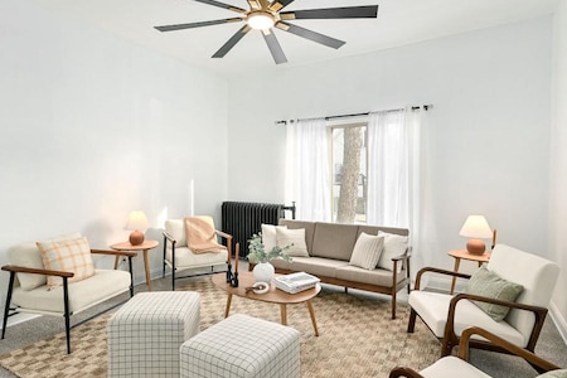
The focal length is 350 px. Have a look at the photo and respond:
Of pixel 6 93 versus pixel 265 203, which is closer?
pixel 6 93

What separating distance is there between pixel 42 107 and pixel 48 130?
0.73ft

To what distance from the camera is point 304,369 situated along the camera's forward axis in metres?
2.48

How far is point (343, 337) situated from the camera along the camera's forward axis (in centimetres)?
299

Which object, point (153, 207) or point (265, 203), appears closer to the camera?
point (153, 207)

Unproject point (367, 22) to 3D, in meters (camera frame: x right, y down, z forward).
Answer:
(0.88, -1.77, 3.77)

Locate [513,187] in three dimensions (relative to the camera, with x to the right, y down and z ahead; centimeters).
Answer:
(255, -2, 395)

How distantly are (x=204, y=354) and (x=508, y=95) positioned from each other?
4097mm

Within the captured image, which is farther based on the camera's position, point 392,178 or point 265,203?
point 265,203

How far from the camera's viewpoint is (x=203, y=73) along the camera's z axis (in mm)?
5441

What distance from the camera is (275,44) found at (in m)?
3.04

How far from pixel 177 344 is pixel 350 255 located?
2488mm

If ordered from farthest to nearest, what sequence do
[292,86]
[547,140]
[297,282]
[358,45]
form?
[292,86] > [358,45] > [547,140] > [297,282]

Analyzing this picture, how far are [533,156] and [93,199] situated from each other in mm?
4875

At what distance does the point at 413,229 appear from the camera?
14.4 ft

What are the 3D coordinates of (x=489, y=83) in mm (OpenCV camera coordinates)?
(2336, -1192, 4062)

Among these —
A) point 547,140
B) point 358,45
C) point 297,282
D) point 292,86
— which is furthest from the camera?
point 292,86

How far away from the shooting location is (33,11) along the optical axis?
132 inches

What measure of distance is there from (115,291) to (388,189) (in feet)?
11.0

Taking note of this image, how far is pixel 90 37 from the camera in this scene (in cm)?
389

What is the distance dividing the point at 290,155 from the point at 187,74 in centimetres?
193

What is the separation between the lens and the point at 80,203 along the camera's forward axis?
3791 millimetres

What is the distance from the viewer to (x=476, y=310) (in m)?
2.56
